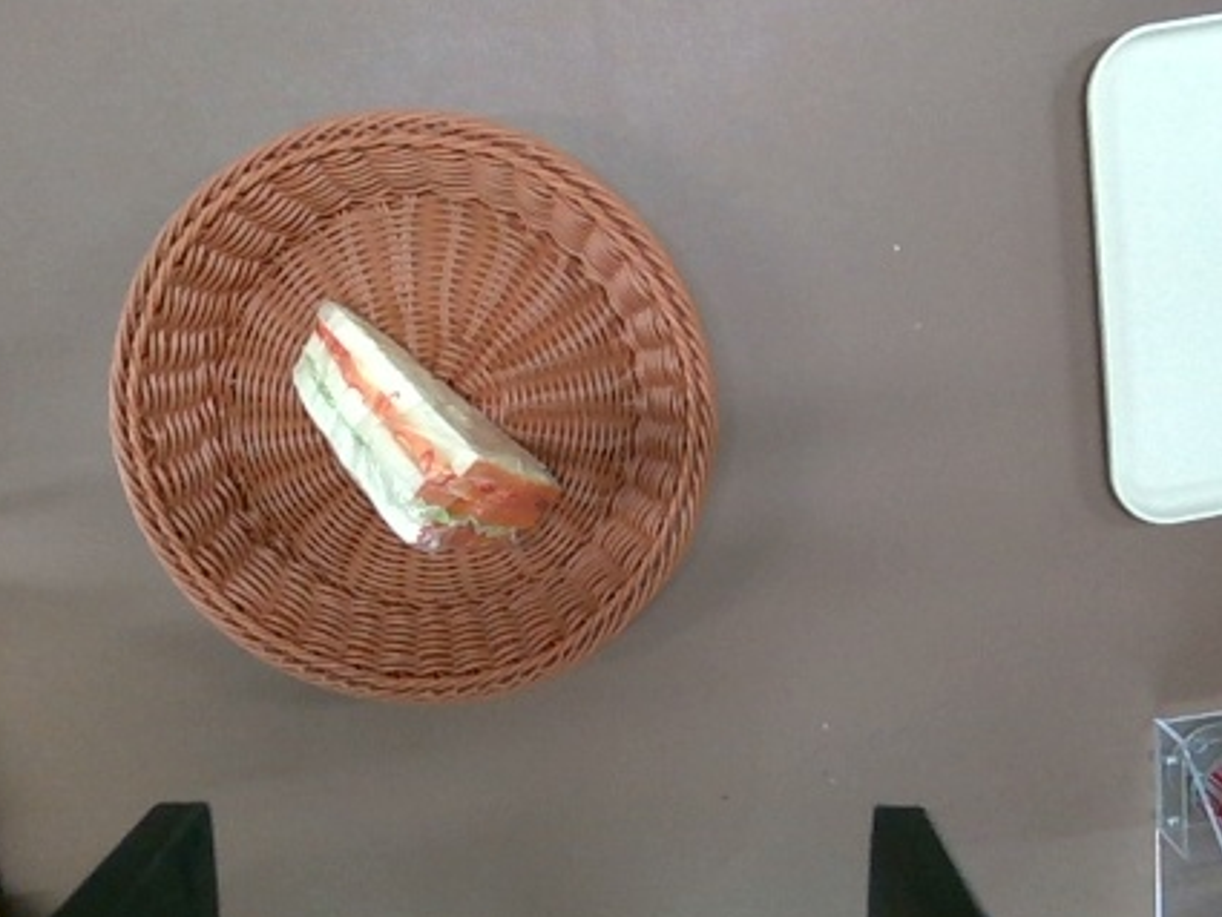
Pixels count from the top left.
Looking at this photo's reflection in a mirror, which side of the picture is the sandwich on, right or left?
Right.
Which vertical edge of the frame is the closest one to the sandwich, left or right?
Left.
